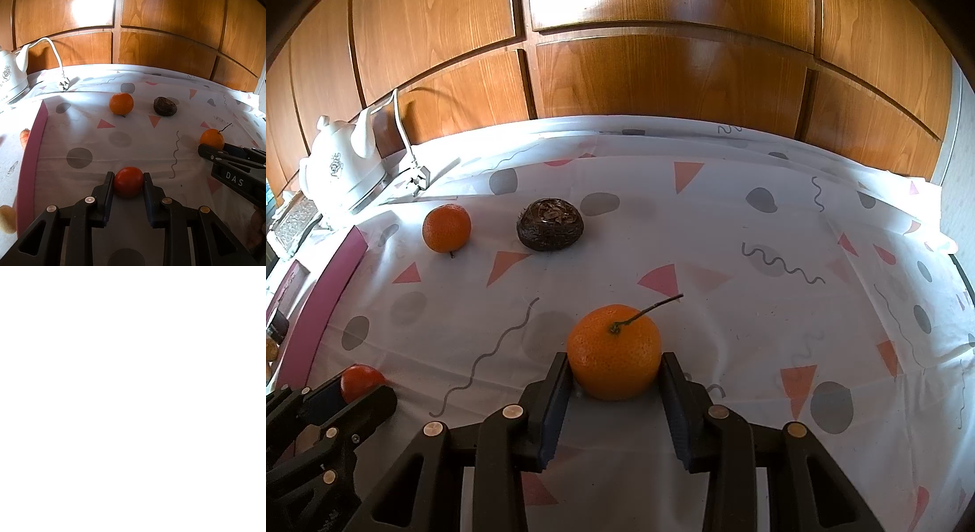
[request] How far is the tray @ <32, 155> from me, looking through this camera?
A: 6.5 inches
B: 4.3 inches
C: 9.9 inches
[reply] B
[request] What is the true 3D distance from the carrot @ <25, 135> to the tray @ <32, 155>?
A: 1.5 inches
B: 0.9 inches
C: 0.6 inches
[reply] A
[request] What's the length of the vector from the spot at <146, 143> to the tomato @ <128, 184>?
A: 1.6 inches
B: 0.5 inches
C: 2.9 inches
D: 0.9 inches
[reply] C
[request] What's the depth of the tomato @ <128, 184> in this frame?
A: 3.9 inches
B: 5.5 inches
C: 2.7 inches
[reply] A
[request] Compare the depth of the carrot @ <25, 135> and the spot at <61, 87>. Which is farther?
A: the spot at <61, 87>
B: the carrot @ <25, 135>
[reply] A
